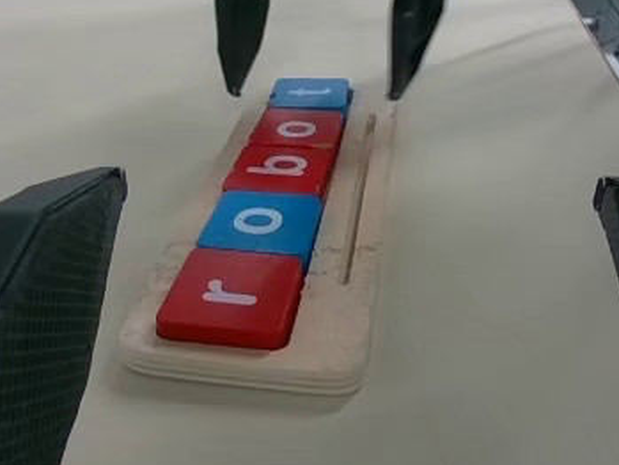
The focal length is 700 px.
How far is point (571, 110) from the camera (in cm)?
29.0
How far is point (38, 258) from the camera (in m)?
0.070
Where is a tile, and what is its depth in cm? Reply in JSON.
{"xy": [231, 299], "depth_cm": 16.8}
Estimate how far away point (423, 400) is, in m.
0.159
